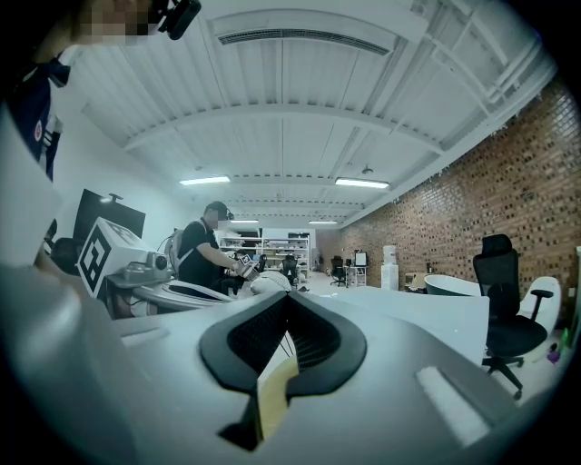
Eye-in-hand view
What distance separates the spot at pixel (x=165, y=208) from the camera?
Maybe 2.72 meters.
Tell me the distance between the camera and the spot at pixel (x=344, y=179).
Somewhere near 2.36 meters.
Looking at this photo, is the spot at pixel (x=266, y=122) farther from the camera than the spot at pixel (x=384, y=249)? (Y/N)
N
